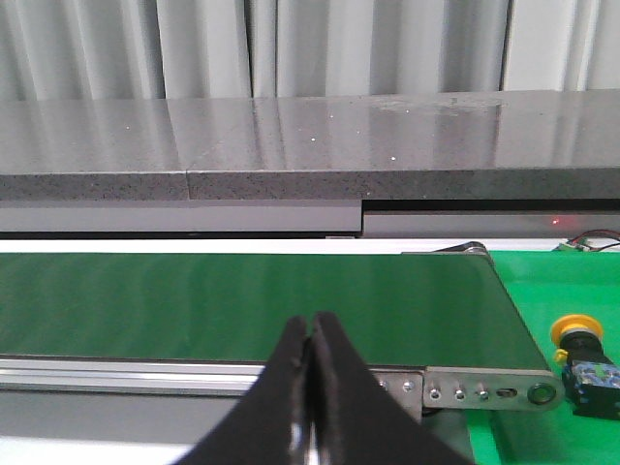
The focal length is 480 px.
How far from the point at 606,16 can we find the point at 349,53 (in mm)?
555

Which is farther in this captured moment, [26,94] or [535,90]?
[26,94]

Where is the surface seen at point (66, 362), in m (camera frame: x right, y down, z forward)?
(-0.157, 0.092, 0.314)

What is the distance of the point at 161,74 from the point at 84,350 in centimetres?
101.1

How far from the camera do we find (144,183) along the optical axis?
60.6 centimetres

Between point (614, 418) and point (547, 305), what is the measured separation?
0.148 m

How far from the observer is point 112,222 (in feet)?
2.108

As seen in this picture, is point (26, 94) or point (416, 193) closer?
point (416, 193)

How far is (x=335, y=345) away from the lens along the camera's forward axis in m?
0.096

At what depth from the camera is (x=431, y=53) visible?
1107 millimetres

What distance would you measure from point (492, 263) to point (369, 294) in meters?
0.120

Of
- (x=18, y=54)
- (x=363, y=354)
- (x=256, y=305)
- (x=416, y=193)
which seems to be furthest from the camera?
(x=18, y=54)

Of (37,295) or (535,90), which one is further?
(535,90)

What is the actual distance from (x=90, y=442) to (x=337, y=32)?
40.26 inches

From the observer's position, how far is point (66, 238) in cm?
66.3

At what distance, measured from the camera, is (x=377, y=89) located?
115.7cm

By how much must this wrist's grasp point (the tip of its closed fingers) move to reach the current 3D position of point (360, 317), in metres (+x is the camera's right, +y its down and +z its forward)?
(0.036, 0.037, 0.226)

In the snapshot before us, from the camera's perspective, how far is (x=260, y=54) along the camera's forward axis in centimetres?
112.9

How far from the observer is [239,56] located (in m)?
1.134

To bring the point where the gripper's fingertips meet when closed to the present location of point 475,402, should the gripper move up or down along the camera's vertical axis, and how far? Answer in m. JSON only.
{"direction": "down", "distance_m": 0.077}

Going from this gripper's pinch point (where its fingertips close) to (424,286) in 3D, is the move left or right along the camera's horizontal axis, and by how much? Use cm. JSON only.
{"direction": "right", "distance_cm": 9.0}

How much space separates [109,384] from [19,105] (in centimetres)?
107.1

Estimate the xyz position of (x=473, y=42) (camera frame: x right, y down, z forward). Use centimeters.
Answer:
(38.6, -41.5, 111.5)

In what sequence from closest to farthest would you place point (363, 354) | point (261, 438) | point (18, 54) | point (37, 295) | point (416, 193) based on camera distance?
point (261, 438), point (363, 354), point (37, 295), point (416, 193), point (18, 54)

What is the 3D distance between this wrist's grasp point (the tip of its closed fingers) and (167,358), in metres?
0.221

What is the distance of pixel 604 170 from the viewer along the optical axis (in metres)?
0.555

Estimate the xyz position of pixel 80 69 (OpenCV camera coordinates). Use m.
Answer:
(-0.575, -0.386, 1.224)
